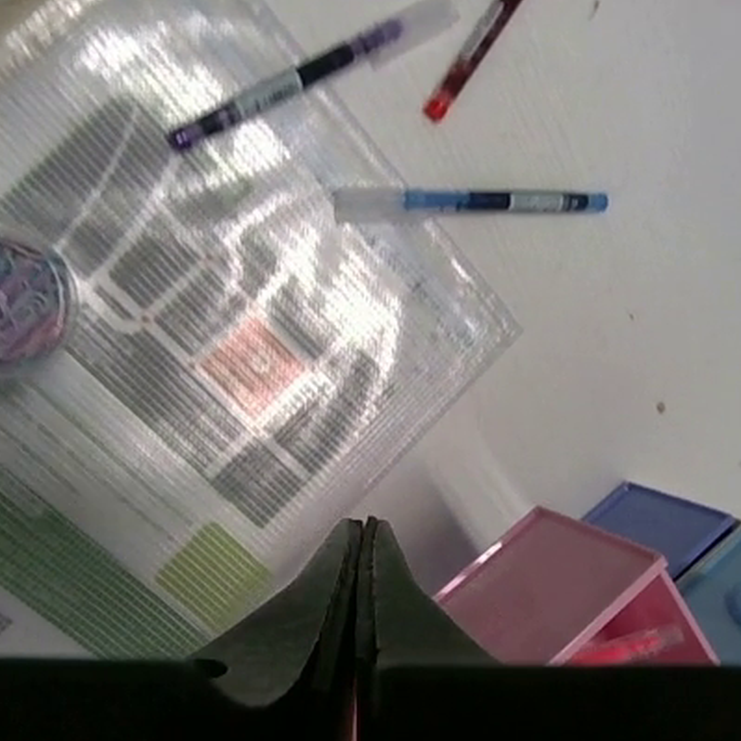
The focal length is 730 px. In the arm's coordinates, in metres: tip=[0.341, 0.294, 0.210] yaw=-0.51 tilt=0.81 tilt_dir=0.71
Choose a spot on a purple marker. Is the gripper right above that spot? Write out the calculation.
Purple marker: at (366, 43)
Where the gripper would land: (236, 434)
Error right in the image ≈ 0.057 m
Error up in the image ≈ 0.169 m
Image right, in the arm's axes = (cos(yaw), sin(yaw)) = (cos(-0.51), sin(-0.51)) = (0.873, -0.488)
Image up, in the arm's axes = (-sin(yaw), cos(yaw)) = (0.488, 0.873)
Move = error right × image right + error up × image up = 0.057 × (0.873, -0.488) + 0.169 × (0.488, 0.873) = (0.132, 0.120) m
Target = tip + move = (0.341, 0.294) + (0.132, 0.120) = (0.473, 0.414) m
Length of the move = √(0.132² + 0.120²) = 0.178 m
Lined up (within 0.02 m)? 0.178 ≥ 0.02, so no
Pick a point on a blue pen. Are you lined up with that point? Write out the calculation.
Blue pen: at (359, 203)
Where the gripper would land: (236, 434)
Error right in the image ≈ 0.056 m
Error up in the image ≈ 0.103 m
Image right, in the arm's axes = (cos(yaw), sin(yaw)) = (cos(-0.51), sin(-0.51)) = (0.873, -0.488)
Image up, in the arm's axes = (-sin(yaw), cos(yaw)) = (0.488, 0.873)
Move = error right × image right + error up × image up = 0.056 × (0.873, -0.488) + 0.103 × (0.488, 0.873) = (0.099, 0.063) m
Target = tip + move = (0.341, 0.294) + (0.099, 0.063) = (0.440, 0.357) m
Length of the move = √(0.099² + 0.063²) = 0.117 m
Lined up (within 0.02 m)? 0.117 ≥ 0.02, so no
